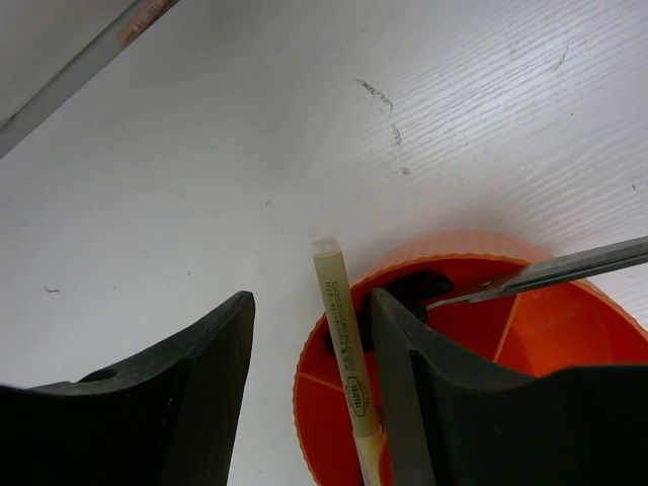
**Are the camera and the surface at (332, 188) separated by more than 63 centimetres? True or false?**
False

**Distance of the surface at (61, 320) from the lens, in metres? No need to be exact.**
About 0.36 metres from the camera.

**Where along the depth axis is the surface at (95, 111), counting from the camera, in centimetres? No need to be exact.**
30 centimetres from the camera.

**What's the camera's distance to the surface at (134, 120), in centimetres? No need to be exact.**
29 centimetres or so.

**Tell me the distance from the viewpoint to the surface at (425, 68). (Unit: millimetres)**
228 millimetres from the camera.

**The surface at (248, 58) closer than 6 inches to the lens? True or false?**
False

